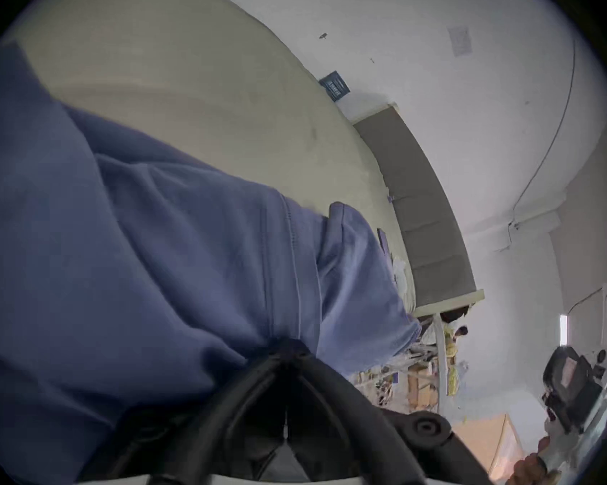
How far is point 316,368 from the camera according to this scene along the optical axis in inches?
2.91

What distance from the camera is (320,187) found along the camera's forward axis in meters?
0.275

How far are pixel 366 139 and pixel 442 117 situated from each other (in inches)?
32.11

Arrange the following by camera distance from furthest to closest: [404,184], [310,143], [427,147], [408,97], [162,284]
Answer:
[427,147]
[408,97]
[404,184]
[310,143]
[162,284]

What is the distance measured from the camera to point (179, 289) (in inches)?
3.23

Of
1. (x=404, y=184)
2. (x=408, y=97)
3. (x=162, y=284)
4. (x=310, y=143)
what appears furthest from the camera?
(x=408, y=97)

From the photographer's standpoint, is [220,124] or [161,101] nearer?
[161,101]

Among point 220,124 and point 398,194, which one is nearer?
point 220,124

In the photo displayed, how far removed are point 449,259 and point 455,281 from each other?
0.324 feet

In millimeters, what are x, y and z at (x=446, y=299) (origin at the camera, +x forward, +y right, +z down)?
(687, 593, 225)

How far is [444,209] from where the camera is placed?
0.774m

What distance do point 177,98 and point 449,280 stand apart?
948 mm

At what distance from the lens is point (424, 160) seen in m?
0.867

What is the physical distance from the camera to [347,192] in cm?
39.4

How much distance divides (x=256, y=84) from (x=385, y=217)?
610 millimetres

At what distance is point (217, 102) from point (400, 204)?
90.2 centimetres

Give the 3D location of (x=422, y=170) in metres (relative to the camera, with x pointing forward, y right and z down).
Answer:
(0.864, 0.584, -0.361)

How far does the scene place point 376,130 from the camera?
1042mm

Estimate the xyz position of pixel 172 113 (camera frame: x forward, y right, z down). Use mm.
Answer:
(98, -83, -87)

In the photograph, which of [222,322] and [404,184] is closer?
[222,322]

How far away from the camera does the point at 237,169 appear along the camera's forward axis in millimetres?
142

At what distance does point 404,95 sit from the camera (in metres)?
1.010

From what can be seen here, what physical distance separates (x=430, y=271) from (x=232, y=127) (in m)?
0.866
